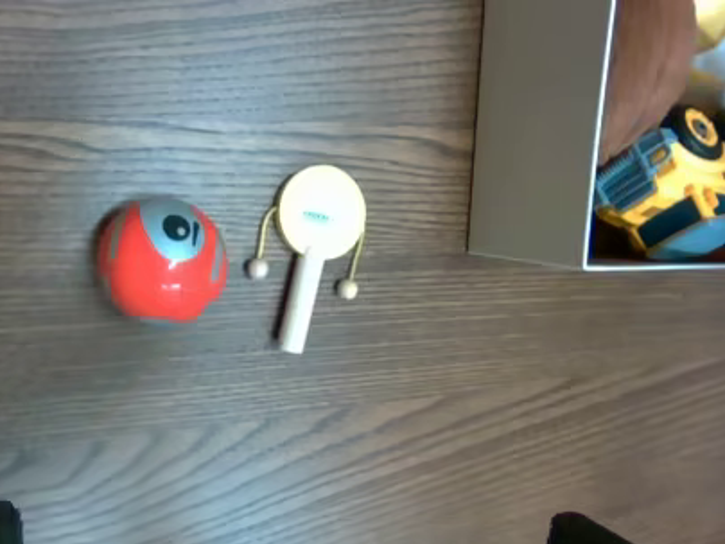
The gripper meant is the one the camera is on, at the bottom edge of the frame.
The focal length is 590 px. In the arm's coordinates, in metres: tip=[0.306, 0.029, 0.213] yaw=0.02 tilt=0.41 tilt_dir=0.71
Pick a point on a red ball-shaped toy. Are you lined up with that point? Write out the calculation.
Red ball-shaped toy: pixel (162, 257)
Where the gripper would land: (157, 325)
Offset right in the picture ≈ 0.002 m
Offset up in the picture ≈ 0.031 m
Picture right, in the arm's axes = (cos(yaw), sin(yaw)) = (cos(0.02), sin(0.02)) = (1.000, 0.020)
Picture up, in the arm's axes = (-sin(yaw), cos(yaw)) = (-0.020, 1.000)
Move = offset right × picture right + offset up × picture up = 0.002 × (1.000, 0.020) + 0.031 × (-0.020, 1.000) = (0.001, 0.031) m
New position = tip + move = (0.306, 0.029) + (0.001, 0.031) = (0.307, 0.060) m
Distance to move = √(0.001² + 0.031²) = 0.031 m
Lined up (within 0.02 m)? 0.031 ≥ 0.02, so no
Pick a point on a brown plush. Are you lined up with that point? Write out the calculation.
Brown plush: pixel (668, 36)
Where the gripper would land: (157, 325)
Offset right in the picture ≈ 0.246 m
Offset up in the picture ≈ 0.136 m
Picture right, in the arm's axes = (cos(yaw), sin(yaw)) = (cos(0.02), sin(0.02)) = (1.000, 0.020)
Picture up, in the arm's axes = (-sin(yaw), cos(yaw)) = (-0.020, 1.000)
Move = offset right × picture right + offset up × picture up = 0.246 × (1.000, 0.020) + 0.136 × (-0.020, 1.000) = (0.243, 0.141) m
New position = tip + move = (0.306, 0.029) + (0.243, 0.141) = (0.549, 0.170) m
Distance to move = √(0.243² + 0.141²) = 0.281 m
Lined up (within 0.02 m)? 0.281 ≥ 0.02, so no
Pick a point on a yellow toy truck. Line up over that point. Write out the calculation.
Yellow toy truck: pixel (691, 180)
Where the gripper would land: (157, 325)
Offset right in the picture ≈ 0.265 m
Offset up in the picture ≈ 0.069 m
Picture right, in the arm's axes = (cos(yaw), sin(yaw)) = (cos(0.02), sin(0.02)) = (1.000, 0.020)
Picture up, in the arm's axes = (-sin(yaw), cos(yaw)) = (-0.020, 1.000)
Move = offset right × picture right + offset up × picture up = 0.265 × (1.000, 0.020) + 0.069 × (-0.020, 1.000) = (0.264, 0.074) m
New position = tip + move = (0.306, 0.029) + (0.264, 0.074) = (0.570, 0.103) m
Distance to move = √(0.264² + 0.074²) = 0.274 m
Lined up before the move (within 0.02 m)? 0.274 ≥ 0.02, so no
